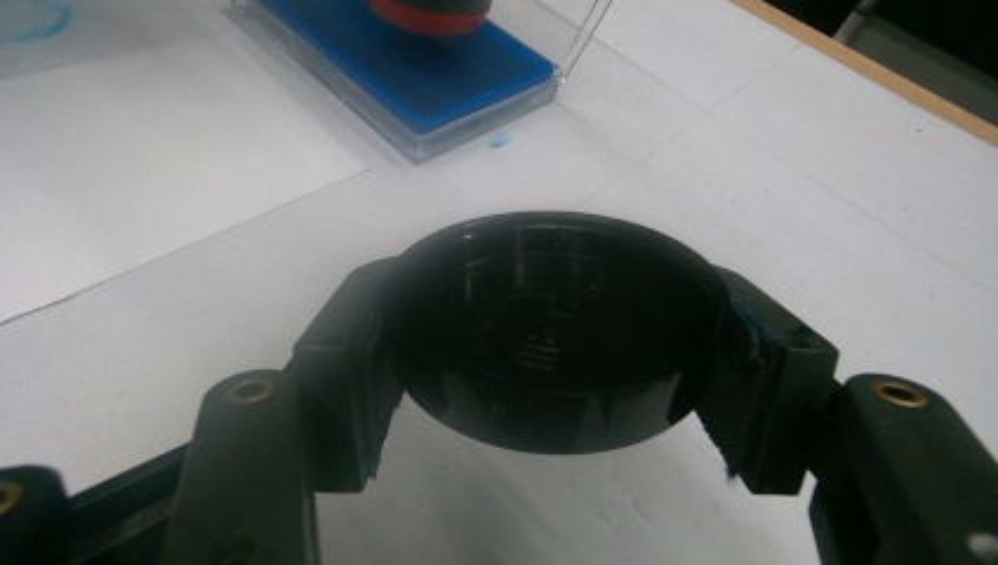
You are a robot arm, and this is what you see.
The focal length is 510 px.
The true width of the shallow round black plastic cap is 5.5 cm.
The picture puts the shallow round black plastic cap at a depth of 11.2 cm.
